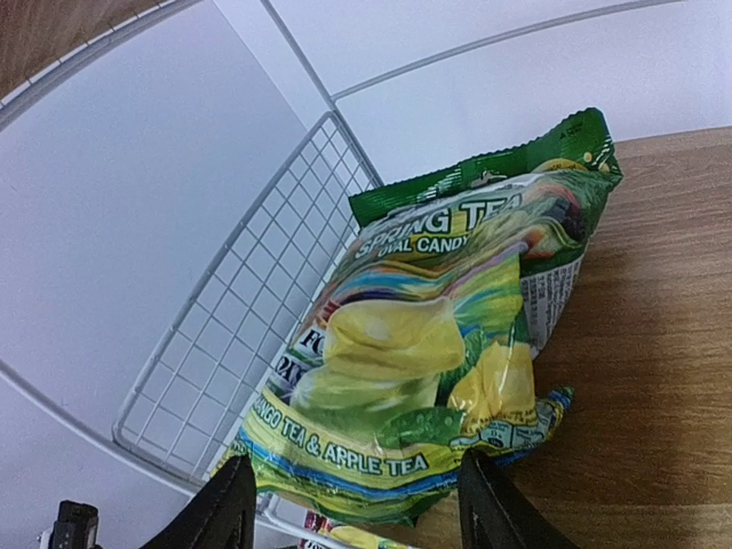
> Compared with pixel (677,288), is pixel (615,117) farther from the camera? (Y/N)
Y
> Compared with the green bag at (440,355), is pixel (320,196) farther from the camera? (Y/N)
Y
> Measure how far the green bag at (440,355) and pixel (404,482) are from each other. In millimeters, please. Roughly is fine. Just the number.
34
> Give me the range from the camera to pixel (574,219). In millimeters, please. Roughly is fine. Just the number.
99
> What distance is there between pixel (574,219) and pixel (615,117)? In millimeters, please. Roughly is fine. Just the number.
422
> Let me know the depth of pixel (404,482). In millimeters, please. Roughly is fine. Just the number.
91
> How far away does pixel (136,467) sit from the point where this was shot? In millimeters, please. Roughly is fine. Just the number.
105
